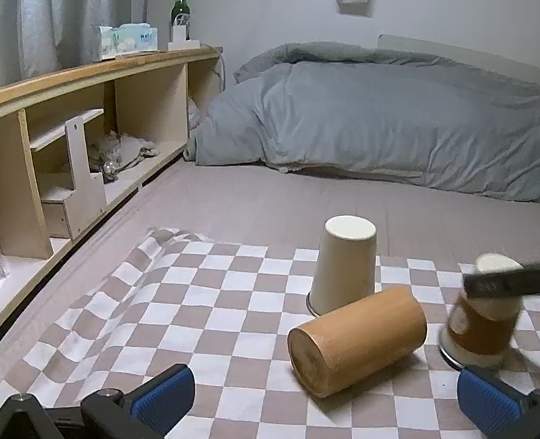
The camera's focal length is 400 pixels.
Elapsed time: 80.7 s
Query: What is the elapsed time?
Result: The elapsed time is 80.7 s.
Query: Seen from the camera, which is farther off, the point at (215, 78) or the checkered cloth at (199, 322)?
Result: point at (215, 78)
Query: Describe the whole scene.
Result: A gripper with blue pads faces a checkered cloth holding a white tapered object, a brown cylinder on its side and a partly blurred brown and white object. A wooden shelf unit stands on the left with a few items on and in it. A large grey fabric cover lies across the back, in front of a pale wall.
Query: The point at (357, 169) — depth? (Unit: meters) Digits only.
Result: 1.048
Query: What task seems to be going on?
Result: Handling cup-like objects on a cloth
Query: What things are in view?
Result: A checkered cloth, a white tapered cup-like object, a brown cylinder lying on its side, another brown and white object, wooden shelves, a tissue pack, a green bottle, a grey cover and blue-padded gripper fingers.
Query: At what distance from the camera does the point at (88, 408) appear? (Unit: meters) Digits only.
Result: 0.084
